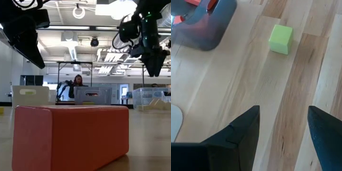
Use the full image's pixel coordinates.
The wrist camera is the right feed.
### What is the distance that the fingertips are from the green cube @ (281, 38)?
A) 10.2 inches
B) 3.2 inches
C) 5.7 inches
C)

